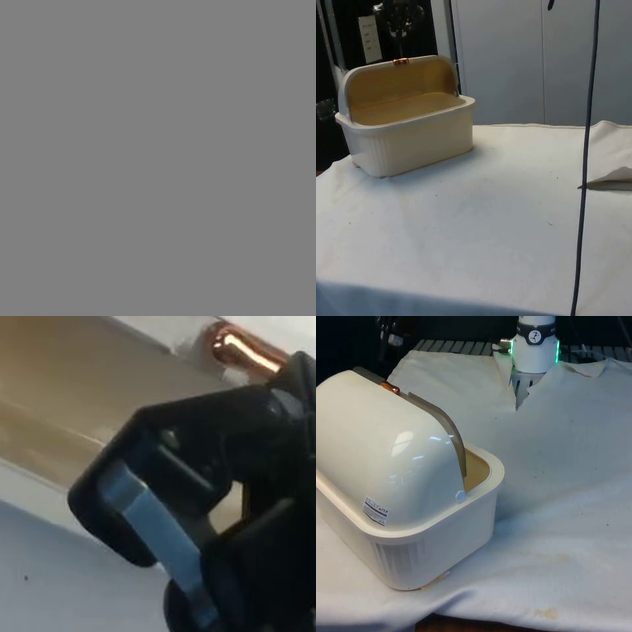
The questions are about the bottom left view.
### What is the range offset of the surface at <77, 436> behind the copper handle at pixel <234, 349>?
26.5 cm

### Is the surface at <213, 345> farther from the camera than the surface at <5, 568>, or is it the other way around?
The surface at <5, 568>

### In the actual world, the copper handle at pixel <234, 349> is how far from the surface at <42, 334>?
27.2 cm

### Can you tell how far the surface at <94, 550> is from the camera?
58.0 cm

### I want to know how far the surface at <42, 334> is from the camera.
54.3 cm

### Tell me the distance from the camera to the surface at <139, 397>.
56.2 cm

